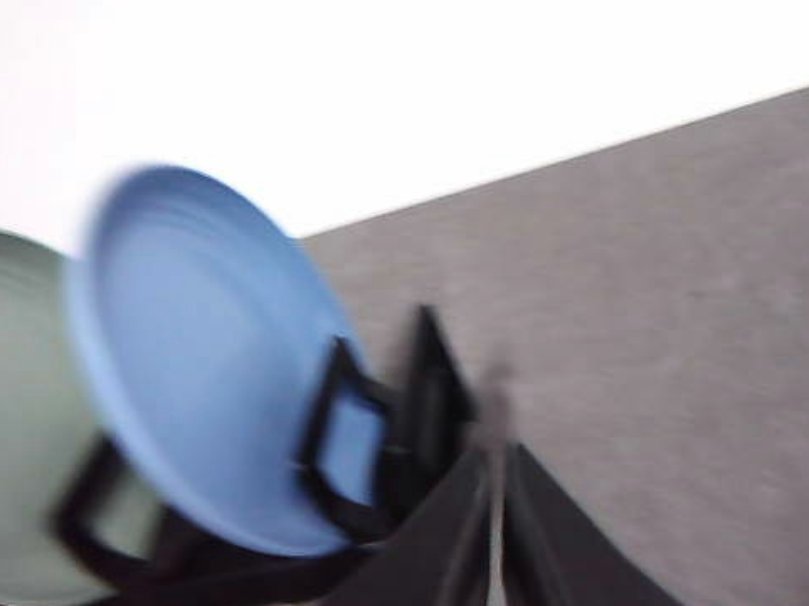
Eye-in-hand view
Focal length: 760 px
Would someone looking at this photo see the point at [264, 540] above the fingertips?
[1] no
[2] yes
[1]

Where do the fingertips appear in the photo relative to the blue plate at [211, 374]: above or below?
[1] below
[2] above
[1]

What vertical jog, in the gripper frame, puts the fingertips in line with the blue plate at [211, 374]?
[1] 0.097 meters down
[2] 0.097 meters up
[1]

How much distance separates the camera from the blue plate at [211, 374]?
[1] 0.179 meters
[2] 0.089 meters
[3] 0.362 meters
[3]

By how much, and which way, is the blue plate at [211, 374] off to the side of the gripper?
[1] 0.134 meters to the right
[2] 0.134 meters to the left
[2]

